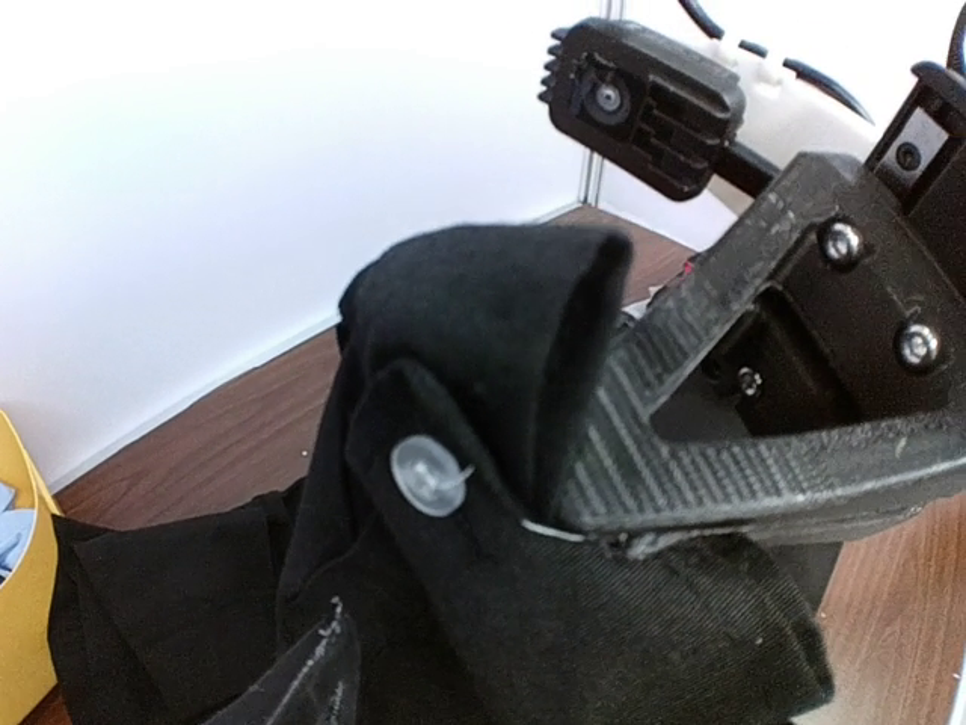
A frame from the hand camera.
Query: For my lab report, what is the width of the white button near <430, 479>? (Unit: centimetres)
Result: approx. 1.1 cm
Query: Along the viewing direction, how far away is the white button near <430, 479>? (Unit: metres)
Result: approx. 0.062 m
